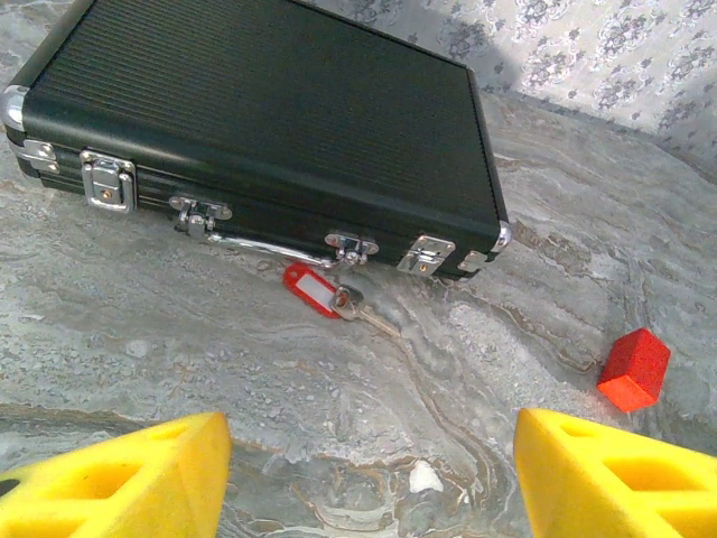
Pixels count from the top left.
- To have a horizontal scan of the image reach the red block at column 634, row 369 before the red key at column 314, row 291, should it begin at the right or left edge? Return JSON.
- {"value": "right"}
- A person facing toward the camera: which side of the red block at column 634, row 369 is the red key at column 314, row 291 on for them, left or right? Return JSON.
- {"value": "right"}
